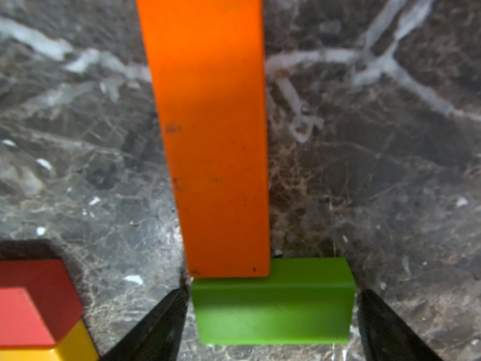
### If you measured the short green block at pixel (292, 306) with a tape, what would you get along its longest side?
Maybe 60 millimetres.

### The long orange block at pixel (200, 20) vs the short green block at pixel (292, 306), which is nearer the lens?
The long orange block, by the look of it.

